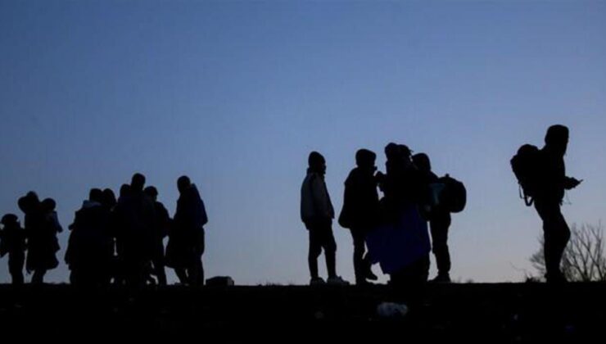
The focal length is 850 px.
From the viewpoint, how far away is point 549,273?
1055 cm

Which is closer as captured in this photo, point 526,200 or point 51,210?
point 526,200

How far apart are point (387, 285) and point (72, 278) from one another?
530 cm

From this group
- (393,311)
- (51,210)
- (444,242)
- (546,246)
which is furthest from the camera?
(51,210)

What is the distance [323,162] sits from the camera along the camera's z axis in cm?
1345

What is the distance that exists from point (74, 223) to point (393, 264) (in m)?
5.89

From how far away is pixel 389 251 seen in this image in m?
9.47

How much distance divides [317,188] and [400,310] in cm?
501

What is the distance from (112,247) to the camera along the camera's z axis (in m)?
14.1

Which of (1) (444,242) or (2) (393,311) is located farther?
(1) (444,242)

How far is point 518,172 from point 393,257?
256 centimetres

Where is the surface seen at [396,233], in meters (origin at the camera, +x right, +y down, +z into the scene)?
(1.04, 0.68, 9.45)

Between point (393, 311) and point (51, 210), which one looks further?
point (51, 210)

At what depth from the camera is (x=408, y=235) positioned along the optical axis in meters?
9.34

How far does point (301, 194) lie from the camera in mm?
13383

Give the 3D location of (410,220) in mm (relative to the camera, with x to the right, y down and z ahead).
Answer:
(1187, 537, 9367)

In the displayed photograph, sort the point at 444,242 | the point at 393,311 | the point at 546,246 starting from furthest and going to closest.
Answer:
the point at 444,242
the point at 546,246
the point at 393,311

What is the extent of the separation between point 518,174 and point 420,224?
230cm

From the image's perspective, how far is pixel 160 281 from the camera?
44.6 feet

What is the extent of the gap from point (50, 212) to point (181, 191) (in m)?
2.78

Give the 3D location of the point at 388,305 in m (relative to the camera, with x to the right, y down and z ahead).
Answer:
(0.86, 1.33, 8.50)

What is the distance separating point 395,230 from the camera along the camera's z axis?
9.46 metres

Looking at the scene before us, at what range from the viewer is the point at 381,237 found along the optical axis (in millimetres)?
9625
